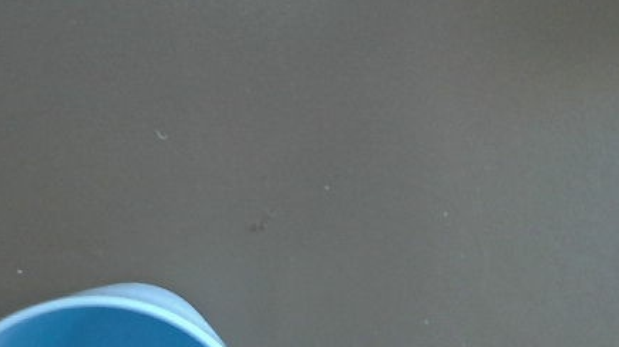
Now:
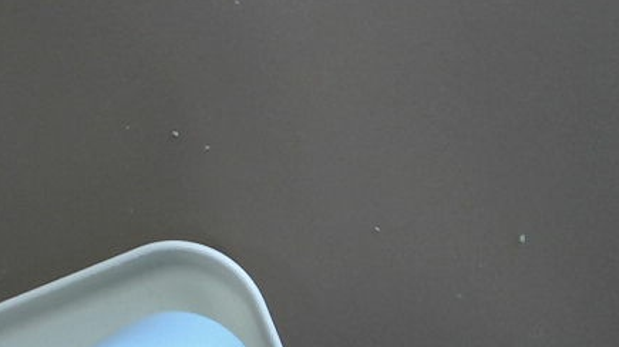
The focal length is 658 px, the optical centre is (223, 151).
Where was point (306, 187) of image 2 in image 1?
out of view
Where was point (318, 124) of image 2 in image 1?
out of view
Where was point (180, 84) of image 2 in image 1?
out of view
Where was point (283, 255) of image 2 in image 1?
out of view
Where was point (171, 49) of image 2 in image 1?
out of view
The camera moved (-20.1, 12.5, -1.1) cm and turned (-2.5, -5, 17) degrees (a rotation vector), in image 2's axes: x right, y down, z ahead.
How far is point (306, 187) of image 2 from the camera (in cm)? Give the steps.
Same point in image 1: out of view, so can't triangulate
Depth: about 24.2 cm
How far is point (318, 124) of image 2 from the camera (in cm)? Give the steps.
Same point in image 1: out of view, so can't triangulate
Depth: about 24.2 cm
